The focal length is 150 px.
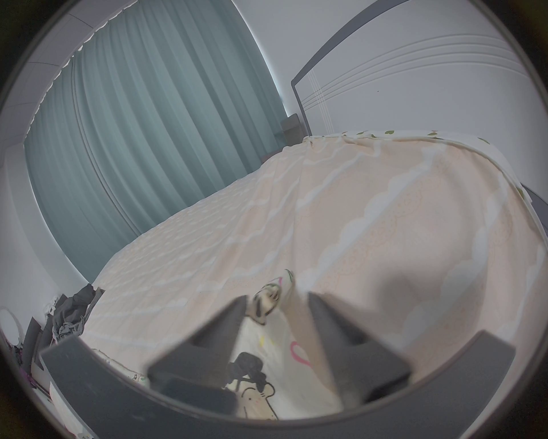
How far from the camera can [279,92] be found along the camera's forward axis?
0.99 meters

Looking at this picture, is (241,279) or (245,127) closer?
(241,279)

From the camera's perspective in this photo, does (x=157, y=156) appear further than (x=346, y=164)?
Yes

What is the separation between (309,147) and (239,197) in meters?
0.33

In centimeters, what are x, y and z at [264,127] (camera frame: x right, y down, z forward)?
(-7.2, -80.2, 115.6)

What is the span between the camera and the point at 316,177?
187 mm

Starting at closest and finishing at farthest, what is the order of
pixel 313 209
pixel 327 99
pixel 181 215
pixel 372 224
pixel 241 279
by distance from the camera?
pixel 372 224
pixel 313 209
pixel 241 279
pixel 327 99
pixel 181 215

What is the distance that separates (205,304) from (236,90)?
1.41 meters

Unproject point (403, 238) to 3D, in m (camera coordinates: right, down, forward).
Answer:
(0.086, 0.012, 0.077)

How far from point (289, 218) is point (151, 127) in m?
1.39

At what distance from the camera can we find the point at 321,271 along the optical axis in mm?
119

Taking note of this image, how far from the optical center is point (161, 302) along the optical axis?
0.757 feet

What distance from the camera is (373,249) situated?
0.294 ft

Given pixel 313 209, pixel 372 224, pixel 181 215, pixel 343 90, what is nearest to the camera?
pixel 372 224

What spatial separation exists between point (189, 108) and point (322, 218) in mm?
1334

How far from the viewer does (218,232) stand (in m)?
0.37

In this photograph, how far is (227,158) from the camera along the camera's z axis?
114.5 centimetres

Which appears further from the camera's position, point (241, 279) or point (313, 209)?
point (241, 279)

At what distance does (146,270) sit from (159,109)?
1.21m

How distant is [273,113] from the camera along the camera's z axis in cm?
111.9

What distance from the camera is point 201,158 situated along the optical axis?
3.544 feet

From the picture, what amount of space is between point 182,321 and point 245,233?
0.598 ft

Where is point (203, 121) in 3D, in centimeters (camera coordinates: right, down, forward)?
(-54.2, -76.7, 96.3)
